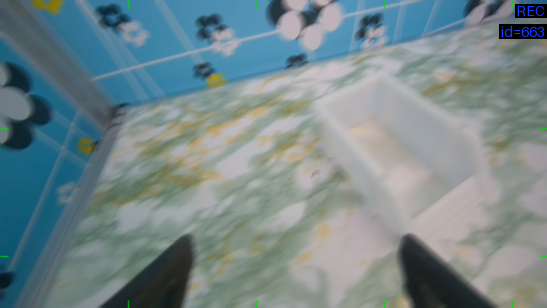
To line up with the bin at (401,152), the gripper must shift right.
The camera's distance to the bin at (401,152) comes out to 305 mm.
